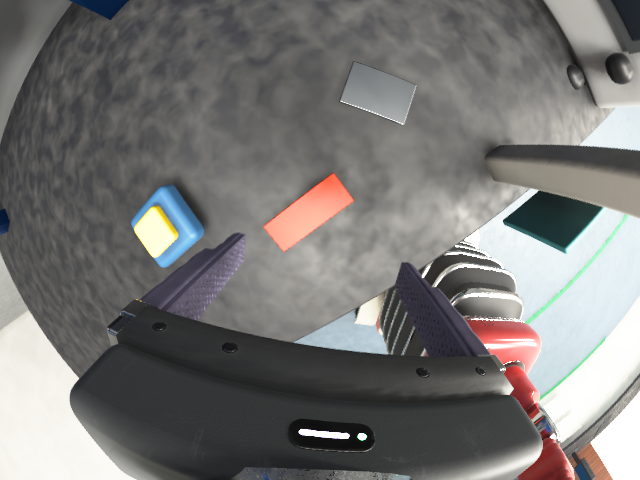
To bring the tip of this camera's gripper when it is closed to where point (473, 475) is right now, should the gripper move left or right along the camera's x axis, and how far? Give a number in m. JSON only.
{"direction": "right", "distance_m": 0.033}

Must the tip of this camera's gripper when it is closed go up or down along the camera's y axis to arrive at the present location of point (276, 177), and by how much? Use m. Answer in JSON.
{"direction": "up", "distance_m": 0.109}

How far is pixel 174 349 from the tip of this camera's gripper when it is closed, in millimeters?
155

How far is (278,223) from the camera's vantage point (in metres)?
0.37

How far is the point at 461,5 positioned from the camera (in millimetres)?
262

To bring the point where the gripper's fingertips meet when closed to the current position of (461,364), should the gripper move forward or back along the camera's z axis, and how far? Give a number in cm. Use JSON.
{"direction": "back", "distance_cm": 13.5}

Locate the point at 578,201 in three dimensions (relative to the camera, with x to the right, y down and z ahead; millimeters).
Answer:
(331, -49, 208)

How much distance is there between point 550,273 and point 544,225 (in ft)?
5.60

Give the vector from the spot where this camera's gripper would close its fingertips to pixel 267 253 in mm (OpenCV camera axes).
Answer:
(-85, 4, 194)

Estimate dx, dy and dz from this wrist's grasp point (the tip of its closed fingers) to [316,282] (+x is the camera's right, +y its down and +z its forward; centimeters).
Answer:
(-0.8, 5.1, 20.7)

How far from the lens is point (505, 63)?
0.29 m

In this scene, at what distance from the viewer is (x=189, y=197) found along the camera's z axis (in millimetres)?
378

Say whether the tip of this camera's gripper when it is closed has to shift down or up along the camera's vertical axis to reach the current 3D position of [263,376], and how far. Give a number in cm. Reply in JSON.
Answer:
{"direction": "down", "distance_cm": 1.7}

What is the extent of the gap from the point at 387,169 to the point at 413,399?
342mm

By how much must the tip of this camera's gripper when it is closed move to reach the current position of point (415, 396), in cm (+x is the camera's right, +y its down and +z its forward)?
(2.4, 2.5, -14.9)

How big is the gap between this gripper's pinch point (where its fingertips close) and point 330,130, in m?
0.22

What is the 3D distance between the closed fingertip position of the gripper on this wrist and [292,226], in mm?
176

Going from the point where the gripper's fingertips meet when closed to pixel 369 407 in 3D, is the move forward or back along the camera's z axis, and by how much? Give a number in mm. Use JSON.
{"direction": "back", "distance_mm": 154}

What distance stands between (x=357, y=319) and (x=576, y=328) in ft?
7.39

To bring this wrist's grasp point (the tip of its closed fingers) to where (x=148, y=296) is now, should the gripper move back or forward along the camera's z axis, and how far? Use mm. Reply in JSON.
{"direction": "back", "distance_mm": 114}
